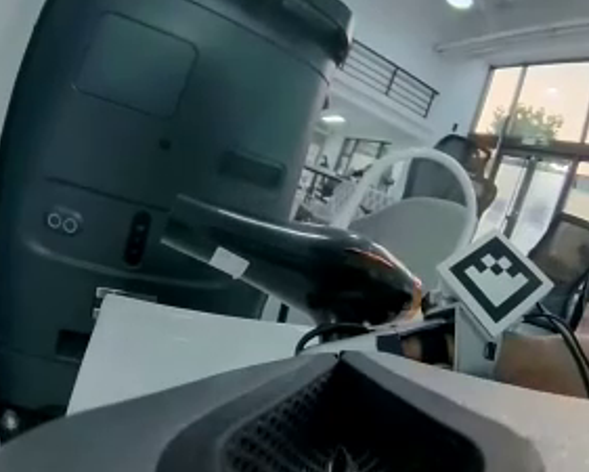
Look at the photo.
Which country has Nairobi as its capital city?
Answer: Nairobi is the capital city of Kenya.
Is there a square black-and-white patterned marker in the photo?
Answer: Yes, a square black-and-white marker is visible on the right side.
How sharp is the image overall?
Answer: Somewhat soft and blurry
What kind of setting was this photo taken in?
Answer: An indoor space with large windows
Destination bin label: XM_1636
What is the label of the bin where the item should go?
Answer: XM_1636
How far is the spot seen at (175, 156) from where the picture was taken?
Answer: 47.7 cm.
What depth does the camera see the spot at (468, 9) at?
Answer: 463.4 cm.
